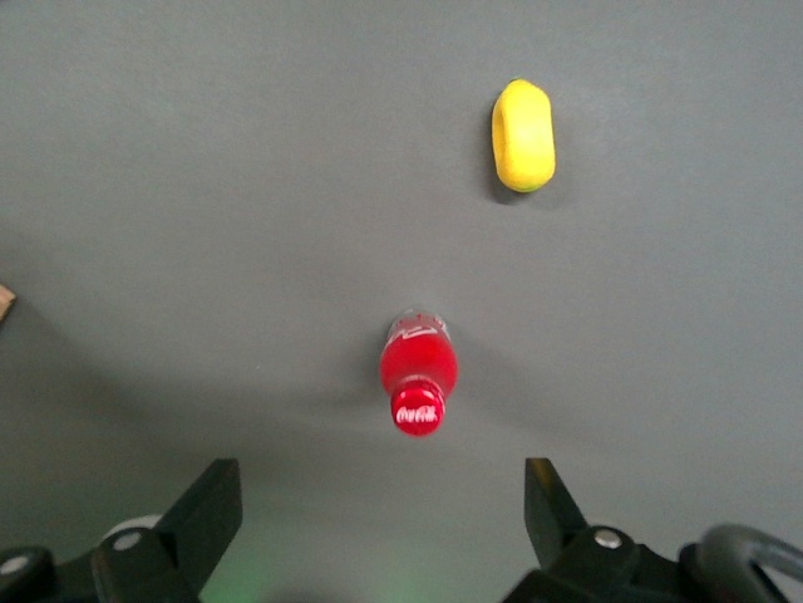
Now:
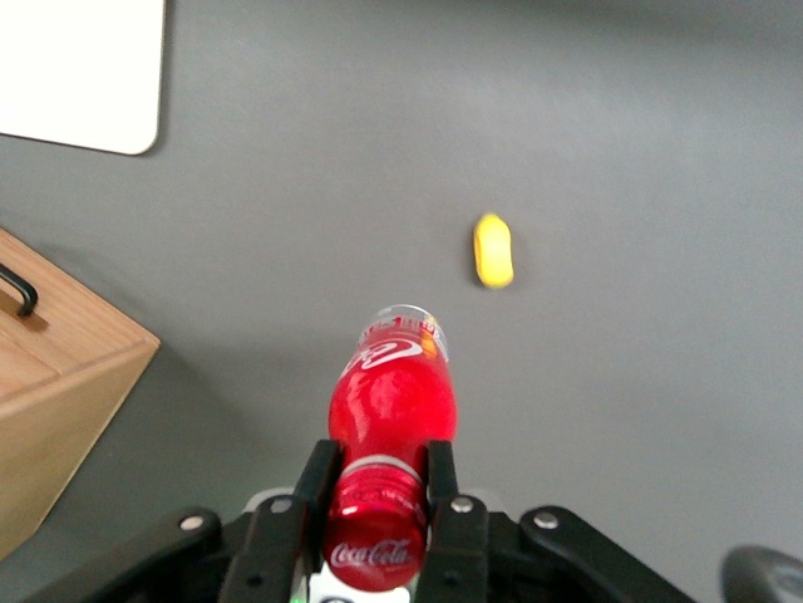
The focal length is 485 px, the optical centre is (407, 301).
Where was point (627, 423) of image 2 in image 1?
[723, 408]
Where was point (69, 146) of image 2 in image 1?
out of view
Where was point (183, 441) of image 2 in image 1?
[56, 451]
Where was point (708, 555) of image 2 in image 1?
out of view
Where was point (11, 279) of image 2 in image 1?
out of view
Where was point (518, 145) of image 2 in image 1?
out of view
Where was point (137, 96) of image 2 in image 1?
out of view
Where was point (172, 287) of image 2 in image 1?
[31, 209]
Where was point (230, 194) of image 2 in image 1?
[117, 60]
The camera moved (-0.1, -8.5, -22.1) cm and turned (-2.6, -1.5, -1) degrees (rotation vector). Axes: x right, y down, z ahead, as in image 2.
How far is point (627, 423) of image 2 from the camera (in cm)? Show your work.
In image 1: (723, 408)
Lens distortion: small
With the camera's turn undone = (723, 408) rotated by (2.6, 1.5, 1) degrees = (737, 392)
Parallax in x = 737 - 627 = 110 px
Pixels from centre = 737 - 407 = 330 px
Depth = (focal length * move right - pixels from centre * move ahead) / parallax = (485 * (-0.1) - 330 * (-22.1)) / 110 = (-48.5 - (-7293)) / 110 = 7244.5 / 110 = 65.9 cm
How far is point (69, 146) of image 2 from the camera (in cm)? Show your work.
In image 1: out of view, so can't triangulate
Depth by eye: about 60.9 cm
